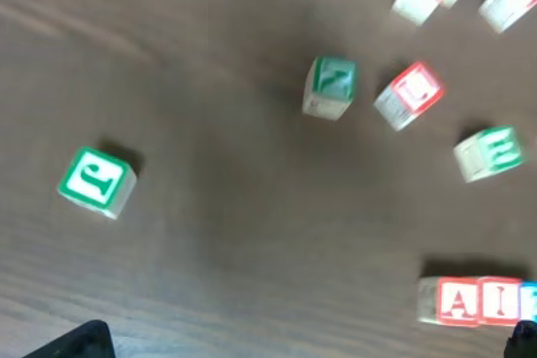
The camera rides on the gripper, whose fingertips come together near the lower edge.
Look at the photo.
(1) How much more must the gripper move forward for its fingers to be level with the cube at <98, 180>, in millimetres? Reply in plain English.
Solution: The approach depth from the fingertips to the cube at <98, 180> is about 153 millimetres.
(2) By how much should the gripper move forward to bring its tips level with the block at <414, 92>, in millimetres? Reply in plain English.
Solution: The remaining forward travel before the fingers are even with the block at <414, 92> is 232 millimetres.
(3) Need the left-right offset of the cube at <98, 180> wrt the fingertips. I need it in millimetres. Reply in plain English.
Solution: The left/right gap between the gripper fingers and the cube at <98, 180> measures 119 millimetres left.
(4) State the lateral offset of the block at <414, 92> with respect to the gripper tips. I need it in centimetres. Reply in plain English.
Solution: To line the gripper up with the block at <414, 92>, it needs to move 7.5 centimetres right.
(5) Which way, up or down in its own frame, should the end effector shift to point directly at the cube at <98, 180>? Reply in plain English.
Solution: To aim directly at the cube at <98, 180>, the end effector must shift, in its own frame, down.
